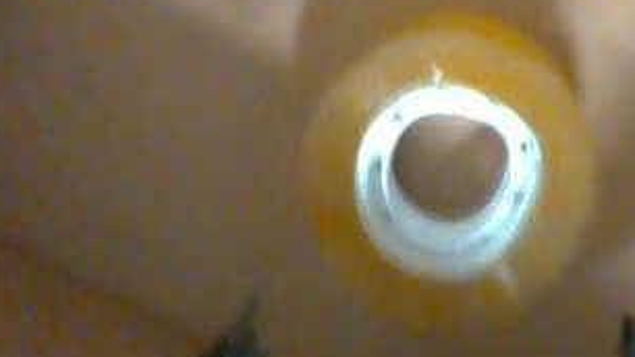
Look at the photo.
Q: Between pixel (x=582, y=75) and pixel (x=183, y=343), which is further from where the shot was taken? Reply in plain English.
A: Pixel (x=183, y=343) is farther.
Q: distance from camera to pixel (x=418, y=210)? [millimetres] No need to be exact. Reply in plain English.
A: 144 mm, roughly.
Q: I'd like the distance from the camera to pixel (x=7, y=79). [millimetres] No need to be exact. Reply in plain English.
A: Depth: 155 mm.
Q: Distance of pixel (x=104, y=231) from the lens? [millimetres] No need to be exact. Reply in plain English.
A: I'd estimate 164 mm.
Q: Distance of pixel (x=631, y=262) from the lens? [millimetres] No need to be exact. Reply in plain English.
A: Looks like 137 mm.
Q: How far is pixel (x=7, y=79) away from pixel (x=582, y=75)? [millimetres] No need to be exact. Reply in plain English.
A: About 120 mm, straight-line.
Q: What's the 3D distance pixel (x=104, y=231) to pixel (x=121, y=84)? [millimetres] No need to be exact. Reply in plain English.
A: About 35 mm, straight-line.
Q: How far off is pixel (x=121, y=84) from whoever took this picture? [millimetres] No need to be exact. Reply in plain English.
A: The depth is 149 mm.
